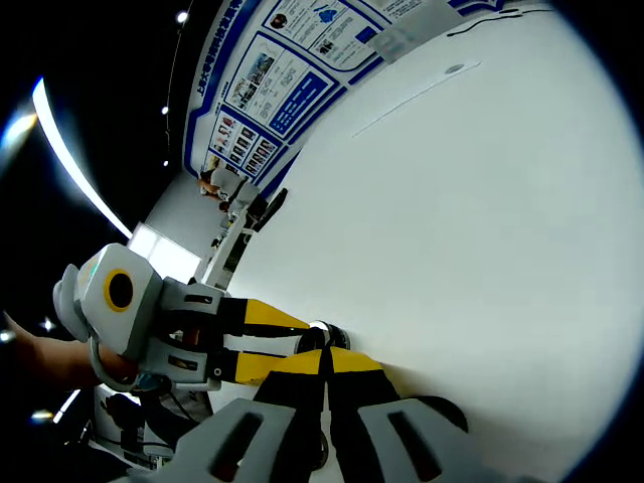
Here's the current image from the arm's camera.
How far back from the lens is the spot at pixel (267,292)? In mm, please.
That's 313 mm.
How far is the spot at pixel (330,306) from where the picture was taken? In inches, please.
I'd estimate 6.9 in.
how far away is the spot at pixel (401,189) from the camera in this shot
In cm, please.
About 17.9 cm from the camera.
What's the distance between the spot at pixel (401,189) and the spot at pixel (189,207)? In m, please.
My estimate is 4.641 m.
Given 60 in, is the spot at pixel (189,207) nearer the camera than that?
no
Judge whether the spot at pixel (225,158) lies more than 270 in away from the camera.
no
